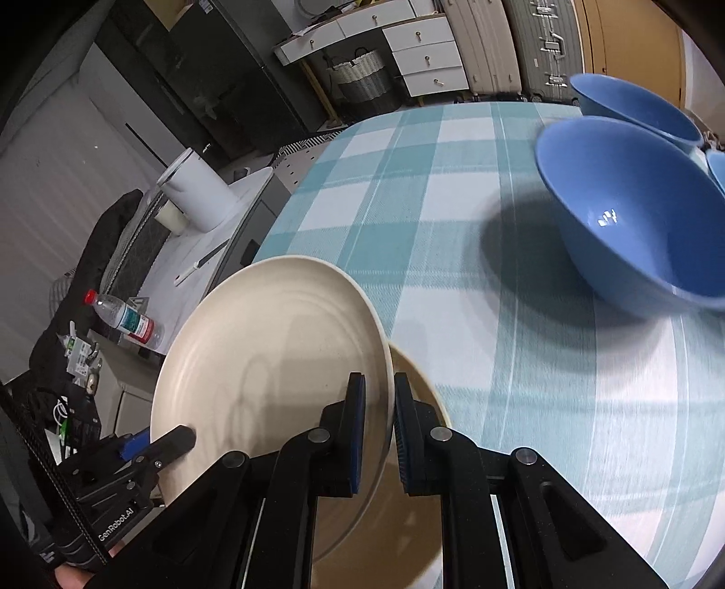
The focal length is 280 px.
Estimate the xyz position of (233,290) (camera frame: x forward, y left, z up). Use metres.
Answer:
(0.183, 0.103, 0.017)

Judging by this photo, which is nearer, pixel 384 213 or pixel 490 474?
pixel 490 474

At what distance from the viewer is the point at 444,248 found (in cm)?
22.2

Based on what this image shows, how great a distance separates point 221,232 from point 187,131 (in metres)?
2.151

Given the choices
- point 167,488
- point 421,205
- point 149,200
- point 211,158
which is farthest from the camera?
point 211,158

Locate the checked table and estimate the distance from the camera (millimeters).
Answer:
(452, 227), 229 millimeters

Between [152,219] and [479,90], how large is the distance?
6.138 ft

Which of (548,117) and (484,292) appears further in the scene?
(548,117)

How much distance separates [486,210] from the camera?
22.5 cm

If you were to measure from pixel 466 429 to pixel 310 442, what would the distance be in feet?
0.371

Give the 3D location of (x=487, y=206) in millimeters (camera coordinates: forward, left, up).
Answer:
(226, -103, 98)

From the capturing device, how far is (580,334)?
15.0cm

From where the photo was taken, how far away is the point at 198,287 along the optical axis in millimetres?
531

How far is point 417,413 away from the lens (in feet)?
0.302

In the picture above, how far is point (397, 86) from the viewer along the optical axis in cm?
125.6

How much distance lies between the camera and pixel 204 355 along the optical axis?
0.180 meters

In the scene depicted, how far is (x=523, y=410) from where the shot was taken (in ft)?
0.479

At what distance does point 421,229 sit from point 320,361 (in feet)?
0.500
